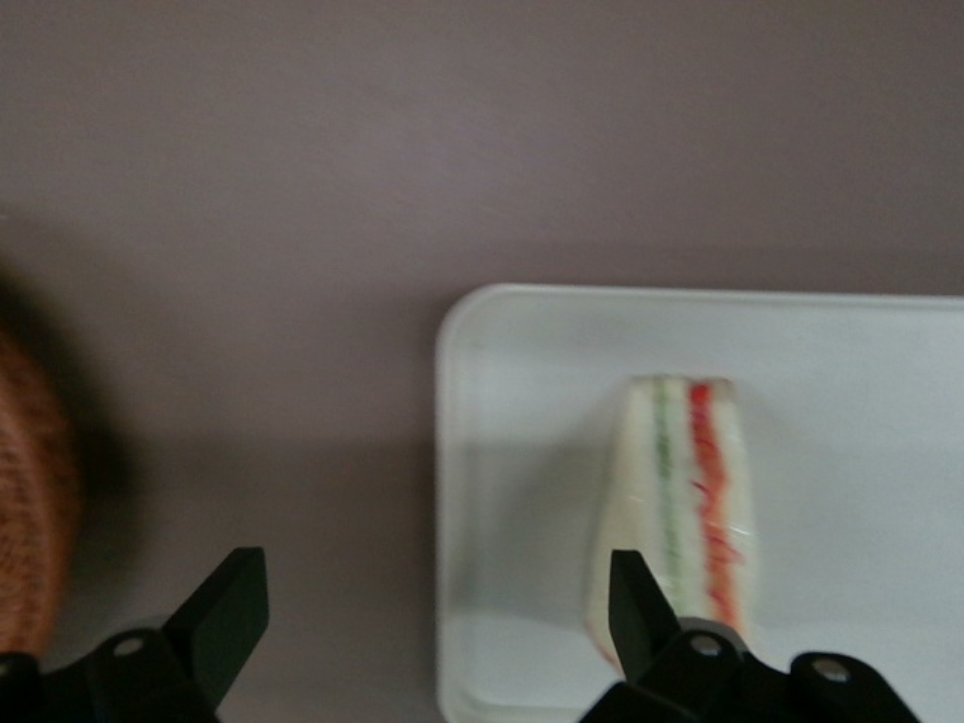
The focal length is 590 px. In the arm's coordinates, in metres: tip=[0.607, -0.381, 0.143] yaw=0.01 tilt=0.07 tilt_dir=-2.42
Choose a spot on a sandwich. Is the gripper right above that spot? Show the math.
Sandwich: at (686, 514)
Where the gripper would land: (475, 414)
Gap right in the image ≈ 0.096 m
Gap up in the image ≈ -0.031 m
Image right, in the arm's axes = (cos(yaw), sin(yaw)) = (cos(0.01), sin(0.01)) = (1.000, 0.010)
Image up, in the arm's axes = (-sin(yaw), cos(yaw)) = (-0.010, 1.000)
Move = gap right × image right + gap up × image up = 0.096 × (1.000, 0.010) + (-0.031) × (-0.010, 1.000) = (0.096, -0.030) m
Goal = tip + move = (0.607, -0.381) + (0.096, -0.030) = (0.703, -0.411) m
Distance to move = √(0.096² + (-0.030)²) = 0.101 m
Lined up (within 0.02 m)? 0.101 ≥ 0.02, so no
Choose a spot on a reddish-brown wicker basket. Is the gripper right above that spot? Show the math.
Reddish-brown wicker basket: at (29, 497)
Where the gripper would land: (475, 414)
Gap right in the image ≈ -0.193 m
Gap up in the image ≈ -0.022 m
Image right, in the arm's axes = (cos(yaw), sin(yaw)) = (cos(0.01), sin(0.01)) = (1.000, 0.010)
Image up, in the arm's axes = (-sin(yaw), cos(yaw)) = (-0.010, 1.000)
Move = gap right × image right + gap up × image up = -0.193 × (1.000, 0.010) + (-0.022) × (-0.010, 1.000) = (-0.193, -0.024) m
Goal = tip + move = (0.607, -0.381) + (-0.193, -0.024) = (0.414, -0.405) m
Distance to move = √((-0.193)² + (-0.024)²) = 0.194 m
Lined up (within 0.02 m)? 0.194 ≥ 0.02, so no
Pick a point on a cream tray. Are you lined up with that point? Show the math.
Cream tray: at (842, 347)
Where the gripper would land: (475, 414)
Gap right in the image ≈ 0.180 m
Gap up in the image ≈ 0.034 m
Image right, in the arm's axes = (cos(yaw), sin(yaw)) = (cos(0.01), sin(0.01)) = (1.000, 0.010)
Image up, in the arm's axes = (-sin(yaw), cos(yaw)) = (-0.010, 1.000)
Move = gap right × image right + gap up × image up = 0.180 × (1.000, 0.010) + 0.034 × (-0.010, 1.000) = (0.180, 0.036) m
Goal = tip + move = (0.607, -0.381) + (0.180, 0.036) = (0.787, -0.345) m
Distance to move = √(0.180² + 0.036²) = 0.184 m
Lined up (within 0.02 m)? 0.184 ≥ 0.02, so no
